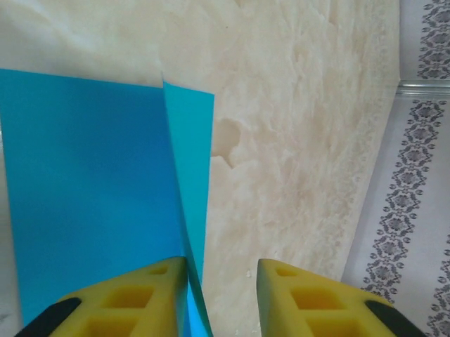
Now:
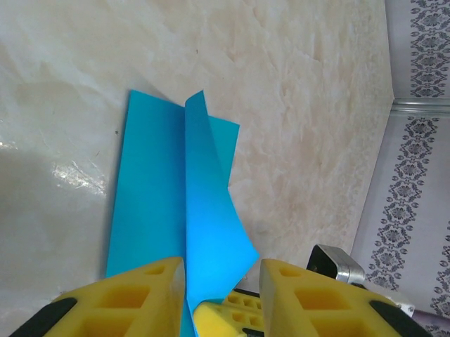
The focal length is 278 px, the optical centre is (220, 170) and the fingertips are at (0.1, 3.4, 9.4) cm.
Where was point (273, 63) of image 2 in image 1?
[285, 18]
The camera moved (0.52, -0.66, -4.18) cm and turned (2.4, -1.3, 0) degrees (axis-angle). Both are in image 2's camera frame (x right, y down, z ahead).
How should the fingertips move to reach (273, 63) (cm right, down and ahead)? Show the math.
Same point in image 1: (285, 18)
Lens distortion: small
With the camera's turn undone = (285, 18) rotated by (-2.4, 1.3, 0) degrees = (290, 32)
Shift in y = 32 − 63 = -31 px
Pixels from centre = 32 − 170 = -138 px
Depth = (focal length × move down − pixels from centre × move ahead) ÷ shift = (278 × (-0.66) − (-138) × (-4.18)) ÷ (-31) = (-183.48 − 576.84) ÷ (-31) = -760.32 ÷ (-31) = 24.5 cm
Right of the camera = (x − centre x) × depth ÷ focal length = (273 − 220) × 24.5 ÷ 278 = 4.7 cm
Down from the camera = (y − centre y) × depth ÷ focal length = (63 − 170) × 24.5 ÷ 278 = -9.4 cm
From the fingertips = (right, down, depth) − fingertips = (4.7, -9.4, 24.5) − (0.1, 3.4, 9.4) = (4.6, -12.8, 15.1) cm
Between the fingers? no
